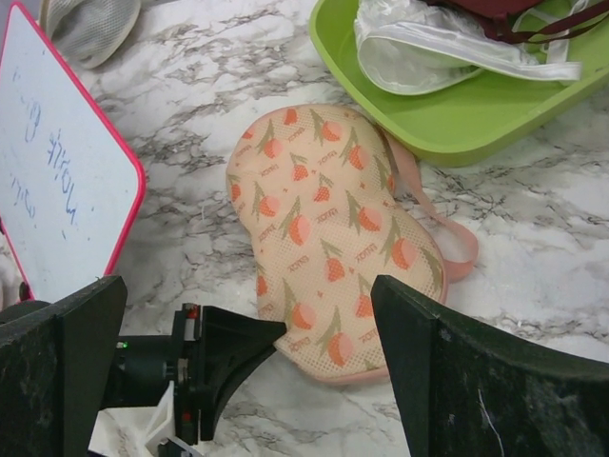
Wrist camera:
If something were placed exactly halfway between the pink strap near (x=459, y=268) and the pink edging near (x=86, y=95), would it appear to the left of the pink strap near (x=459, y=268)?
yes

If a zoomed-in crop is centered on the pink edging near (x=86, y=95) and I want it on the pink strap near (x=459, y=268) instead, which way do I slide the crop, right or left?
right

